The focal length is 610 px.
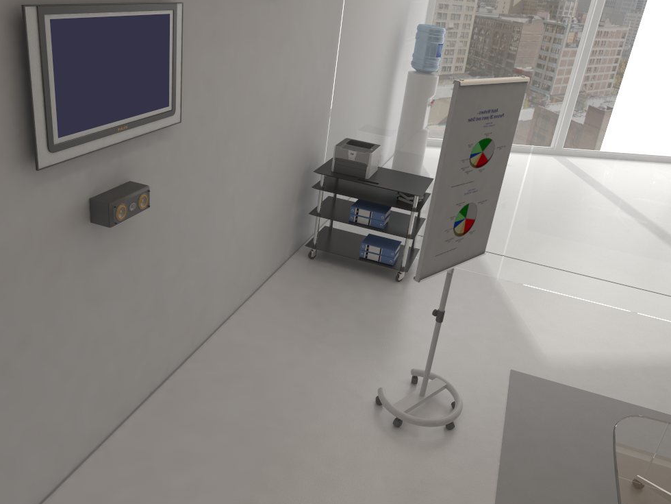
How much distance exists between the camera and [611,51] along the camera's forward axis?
4816 millimetres

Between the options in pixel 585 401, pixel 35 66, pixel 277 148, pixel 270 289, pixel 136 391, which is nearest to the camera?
pixel 35 66

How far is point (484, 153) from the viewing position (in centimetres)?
323

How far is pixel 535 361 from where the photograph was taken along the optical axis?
181 inches

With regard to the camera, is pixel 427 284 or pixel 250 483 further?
pixel 427 284

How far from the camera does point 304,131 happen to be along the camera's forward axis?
5.22 meters

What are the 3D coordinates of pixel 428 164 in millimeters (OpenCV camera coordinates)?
(867, -807, 5627)

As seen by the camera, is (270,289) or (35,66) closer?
(35,66)

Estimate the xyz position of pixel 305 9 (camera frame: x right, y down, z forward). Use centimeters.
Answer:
(-22, -183, 458)

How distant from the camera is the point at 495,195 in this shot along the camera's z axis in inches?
138

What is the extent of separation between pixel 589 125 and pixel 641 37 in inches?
29.6

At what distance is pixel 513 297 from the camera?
18.1ft

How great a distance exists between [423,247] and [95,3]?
73.8 inches

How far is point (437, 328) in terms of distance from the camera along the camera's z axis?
3652 millimetres

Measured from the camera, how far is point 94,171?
2.71 metres

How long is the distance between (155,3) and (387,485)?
268 cm

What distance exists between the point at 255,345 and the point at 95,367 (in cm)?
140

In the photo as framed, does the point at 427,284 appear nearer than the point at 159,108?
No

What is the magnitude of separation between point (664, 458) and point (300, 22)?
3.65m

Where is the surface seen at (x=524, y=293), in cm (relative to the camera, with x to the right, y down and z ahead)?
(174, 38, 561)

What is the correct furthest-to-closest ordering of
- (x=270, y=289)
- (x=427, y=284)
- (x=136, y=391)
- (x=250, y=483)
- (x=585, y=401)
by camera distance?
(x=427, y=284) > (x=270, y=289) > (x=585, y=401) > (x=136, y=391) > (x=250, y=483)

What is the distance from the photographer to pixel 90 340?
3.00 meters

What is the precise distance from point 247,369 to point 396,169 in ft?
8.46
